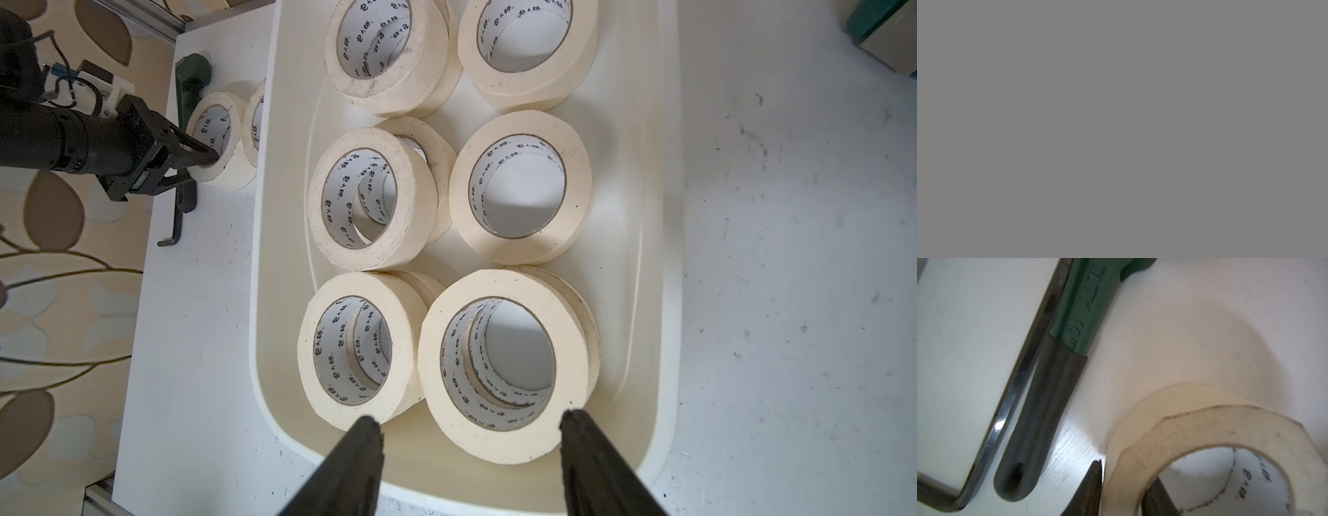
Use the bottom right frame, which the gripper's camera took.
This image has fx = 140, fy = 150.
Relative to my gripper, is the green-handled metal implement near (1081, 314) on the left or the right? left
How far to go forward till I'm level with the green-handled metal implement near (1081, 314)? 0.020m
